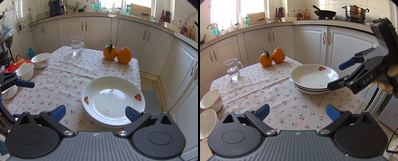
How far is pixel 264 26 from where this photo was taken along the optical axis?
37.65 inches

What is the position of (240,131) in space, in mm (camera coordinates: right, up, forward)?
(-41, -35, 50)

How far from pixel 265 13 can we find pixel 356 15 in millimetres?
1518

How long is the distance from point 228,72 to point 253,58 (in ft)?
2.701

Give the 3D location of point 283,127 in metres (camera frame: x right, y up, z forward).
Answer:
(-0.037, -0.112, 0.213)

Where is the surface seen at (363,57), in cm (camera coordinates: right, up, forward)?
(15.3, 6.0, 17.0)

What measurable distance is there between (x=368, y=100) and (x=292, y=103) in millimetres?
899

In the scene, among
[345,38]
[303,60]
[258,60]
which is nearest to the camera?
[345,38]

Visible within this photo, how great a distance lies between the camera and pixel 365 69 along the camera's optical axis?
117 mm

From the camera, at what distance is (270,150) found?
0.039m

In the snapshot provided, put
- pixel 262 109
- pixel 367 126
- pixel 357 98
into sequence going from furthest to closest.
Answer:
pixel 357 98
pixel 262 109
pixel 367 126

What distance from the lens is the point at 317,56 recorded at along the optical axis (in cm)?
112.3

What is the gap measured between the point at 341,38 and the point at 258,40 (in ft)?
3.267

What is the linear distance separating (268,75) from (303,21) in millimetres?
960

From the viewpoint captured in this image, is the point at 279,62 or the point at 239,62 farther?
the point at 279,62

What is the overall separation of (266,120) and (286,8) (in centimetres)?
174.7

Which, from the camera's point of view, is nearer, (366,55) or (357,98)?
(366,55)

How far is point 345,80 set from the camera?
0.480 feet

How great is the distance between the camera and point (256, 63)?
3.870 feet

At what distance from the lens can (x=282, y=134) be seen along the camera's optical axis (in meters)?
0.055

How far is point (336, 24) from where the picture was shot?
68.0 cm

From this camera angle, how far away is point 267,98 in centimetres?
30.0

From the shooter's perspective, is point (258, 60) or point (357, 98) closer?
point (357, 98)
